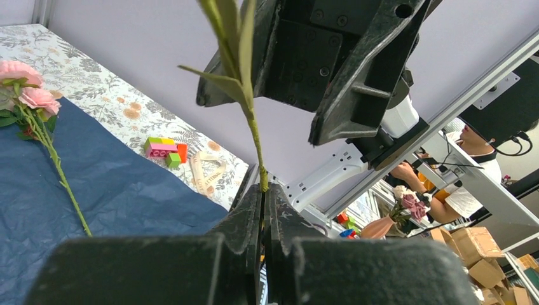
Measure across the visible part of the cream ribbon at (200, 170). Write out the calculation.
Actual span ≈ 8.1 cm
Edges: (190, 165), (217, 180)
Span in pixels = √((217 - 190)² + (180 - 165)²) = 31 px
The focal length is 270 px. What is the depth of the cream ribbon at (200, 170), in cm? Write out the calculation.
Distance = focal length · actual span / span in pixels = 270 · 8.1 / 31 = 70.5 cm
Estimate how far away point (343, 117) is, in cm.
13.8
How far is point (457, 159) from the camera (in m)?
0.83
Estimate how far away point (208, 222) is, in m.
0.58
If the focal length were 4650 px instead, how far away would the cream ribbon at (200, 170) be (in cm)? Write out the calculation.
Distance = focal length · actual span / span in pixels = 4650 · 8.1 / 31 = 1215.0 cm
